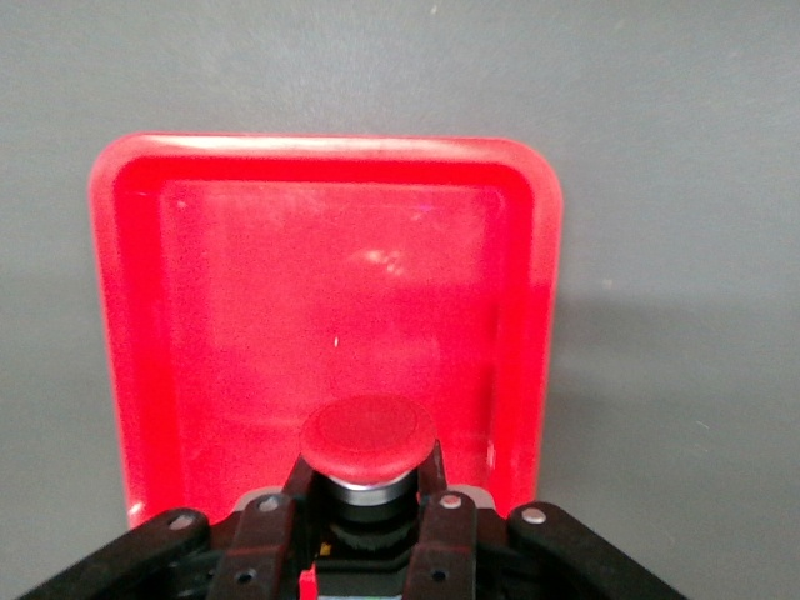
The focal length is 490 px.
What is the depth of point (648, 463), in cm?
33.1
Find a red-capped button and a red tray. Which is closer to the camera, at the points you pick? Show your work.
Red-capped button: pixel (365, 440), depth ≈ 13.7 cm
Red tray: pixel (284, 275), depth ≈ 31.0 cm
Depths: 13.7 < 31.0
Answer: red-capped button
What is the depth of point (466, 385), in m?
0.32
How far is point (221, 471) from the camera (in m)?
0.35
